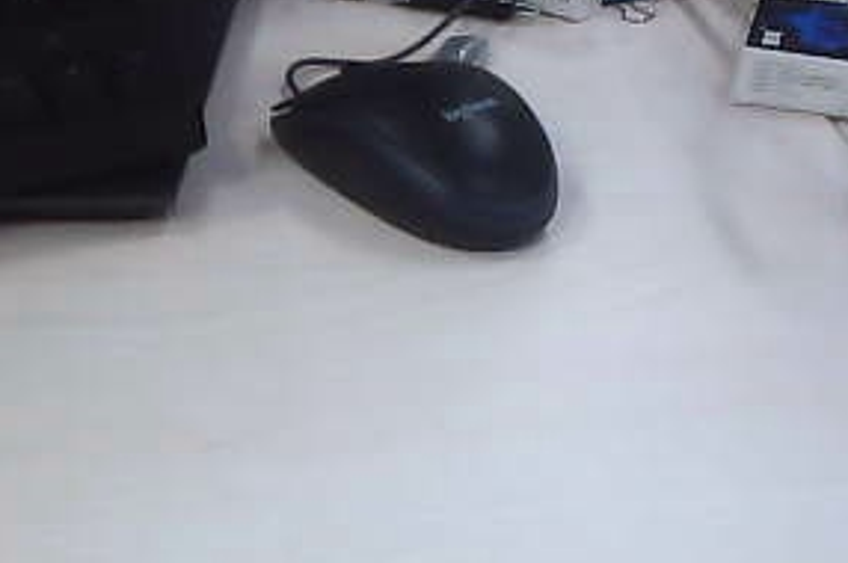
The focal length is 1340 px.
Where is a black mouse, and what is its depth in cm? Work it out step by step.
Location: (425, 140)
Edge pixels: (292, 155), (552, 155)
Apparent span = 552 - 292 = 260 px
Real span: about 8.6 cm
Distance from the camera = focal length * real span / apparent span = 1340 * 8.6 / 260 = 44.3 cm
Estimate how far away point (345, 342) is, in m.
0.369
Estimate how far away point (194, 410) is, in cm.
34.4
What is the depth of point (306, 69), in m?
0.512
